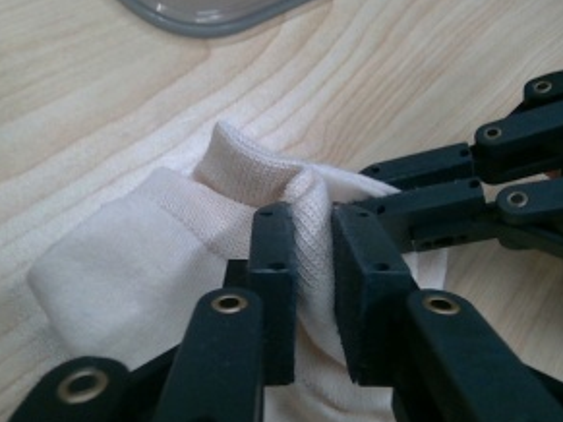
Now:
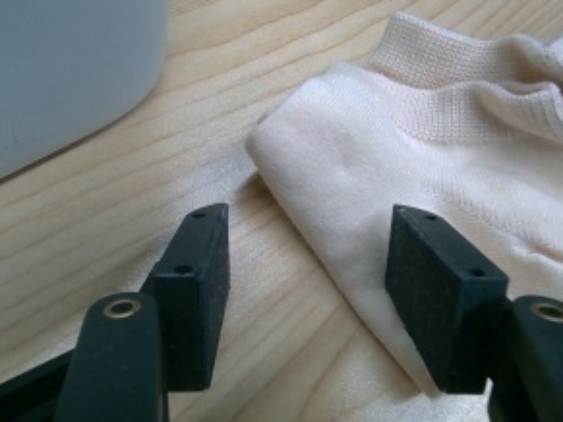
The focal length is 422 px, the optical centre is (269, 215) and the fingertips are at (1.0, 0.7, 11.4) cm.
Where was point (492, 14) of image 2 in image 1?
[338, 90]
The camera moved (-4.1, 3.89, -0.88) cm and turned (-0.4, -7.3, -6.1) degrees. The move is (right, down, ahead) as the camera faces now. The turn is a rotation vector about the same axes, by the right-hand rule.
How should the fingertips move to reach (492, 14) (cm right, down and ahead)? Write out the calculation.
Same point in image 1: (338, 90)
Lens distortion: small
With the camera's turn undone = (338, 90) rotated by (0.4, 7.3, 6.1) degrees = (409, 94)
Shift in x = 409 - 492 = -83 px
Pixels from centre = 409 - 269 = 140 px
Depth = (focal length * move right - pixels from centre * move ahead) / shift = (422 * (-4.1) - 140 * (-0.88)) / (-83) = (-1730.2 - (-123.2)) / (-83) = -1607 / (-83) = 19.4 cm
Right of the camera ≈ 10.4 cm
Down from the camera ≈ -9.4 cm
Offset = (right, down, depth) - fingertips = (10.4, -9.4, 19.4) - (1.0, 0.7, 11.4) = (9.4, -10.1, 8.0) cm
Between the fingers? no
